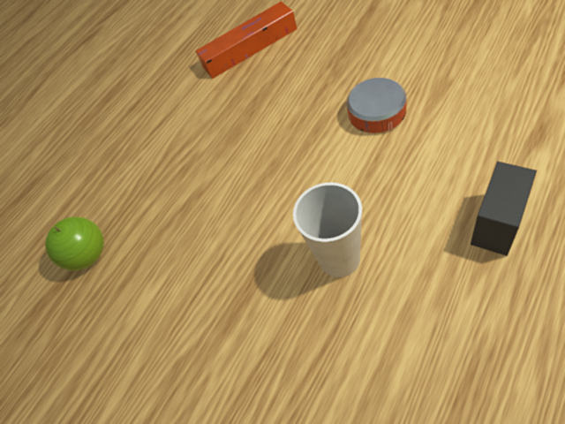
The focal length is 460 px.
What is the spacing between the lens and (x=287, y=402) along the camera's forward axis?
19.79 inches

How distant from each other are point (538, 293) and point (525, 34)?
0.43m

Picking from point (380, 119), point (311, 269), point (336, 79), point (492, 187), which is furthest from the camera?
point (336, 79)

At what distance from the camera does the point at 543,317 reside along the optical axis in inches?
19.33

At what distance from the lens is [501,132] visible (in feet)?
2.05

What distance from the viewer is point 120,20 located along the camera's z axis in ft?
3.24

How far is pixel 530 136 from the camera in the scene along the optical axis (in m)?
0.61

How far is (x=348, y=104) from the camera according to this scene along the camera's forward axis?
26.36 inches

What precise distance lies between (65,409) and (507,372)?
50.1 centimetres

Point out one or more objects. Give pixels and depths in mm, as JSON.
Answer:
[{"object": "cup", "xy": [329, 221], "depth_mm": 554}, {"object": "box", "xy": [246, 39], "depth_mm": 799}, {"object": "can", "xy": [376, 105], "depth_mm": 654}]

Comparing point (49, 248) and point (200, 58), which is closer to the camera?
point (49, 248)

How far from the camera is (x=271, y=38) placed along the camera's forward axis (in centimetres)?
82.4

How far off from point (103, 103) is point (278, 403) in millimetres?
625

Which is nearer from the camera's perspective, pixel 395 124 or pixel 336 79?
pixel 395 124

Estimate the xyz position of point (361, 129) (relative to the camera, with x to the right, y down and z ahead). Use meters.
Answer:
(0.115, -0.120, 0.672)

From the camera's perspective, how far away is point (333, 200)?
0.52 m

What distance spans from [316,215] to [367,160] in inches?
6.24

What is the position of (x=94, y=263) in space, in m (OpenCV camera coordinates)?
(-0.269, 0.074, 0.660)
